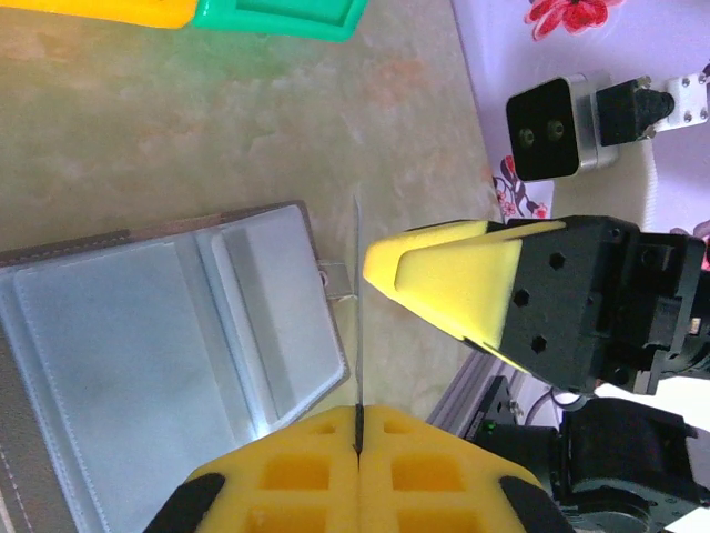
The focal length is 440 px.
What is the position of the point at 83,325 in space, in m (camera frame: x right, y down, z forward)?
(-0.084, 0.018, 0.133)

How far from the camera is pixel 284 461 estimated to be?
0.069 m

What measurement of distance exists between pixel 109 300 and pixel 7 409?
0.039 metres

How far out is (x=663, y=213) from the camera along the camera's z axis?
0.544 meters

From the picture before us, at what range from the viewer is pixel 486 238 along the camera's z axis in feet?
0.492

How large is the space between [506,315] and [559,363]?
26 millimetres

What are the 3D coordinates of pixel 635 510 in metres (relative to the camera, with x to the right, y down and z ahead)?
(0.187, 0.162, 0.288)

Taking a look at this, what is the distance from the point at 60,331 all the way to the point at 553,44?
62.2 centimetres

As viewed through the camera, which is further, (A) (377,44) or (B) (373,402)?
(A) (377,44)

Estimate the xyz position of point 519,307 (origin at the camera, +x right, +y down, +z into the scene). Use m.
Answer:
(0.054, 0.013, 0.142)

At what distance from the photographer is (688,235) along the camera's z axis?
0.479 ft

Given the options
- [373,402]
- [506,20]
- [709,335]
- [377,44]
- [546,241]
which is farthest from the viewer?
[506,20]

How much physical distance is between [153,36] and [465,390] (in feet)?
1.155

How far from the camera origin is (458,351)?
39.9 centimetres

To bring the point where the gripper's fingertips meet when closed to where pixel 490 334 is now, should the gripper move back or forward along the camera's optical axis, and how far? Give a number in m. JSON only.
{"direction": "forward", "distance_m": 0.045}

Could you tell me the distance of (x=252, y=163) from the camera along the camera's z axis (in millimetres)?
217

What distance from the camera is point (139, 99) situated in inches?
6.72

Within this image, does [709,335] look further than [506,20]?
No

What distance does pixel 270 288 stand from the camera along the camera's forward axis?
0.199 m

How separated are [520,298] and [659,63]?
533mm

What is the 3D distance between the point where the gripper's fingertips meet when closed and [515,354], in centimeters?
7.0

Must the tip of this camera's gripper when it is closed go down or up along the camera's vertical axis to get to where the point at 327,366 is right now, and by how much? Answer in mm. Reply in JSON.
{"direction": "down", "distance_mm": 23}

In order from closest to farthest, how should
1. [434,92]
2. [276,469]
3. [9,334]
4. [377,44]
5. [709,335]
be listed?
[276,469] < [9,334] < [709,335] < [377,44] < [434,92]

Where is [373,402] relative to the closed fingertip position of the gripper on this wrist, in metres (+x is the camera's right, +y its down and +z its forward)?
(0.010, 0.056, 0.178)

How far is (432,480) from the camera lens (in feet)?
0.232

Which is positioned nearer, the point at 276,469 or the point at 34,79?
the point at 276,469

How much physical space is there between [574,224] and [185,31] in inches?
7.19
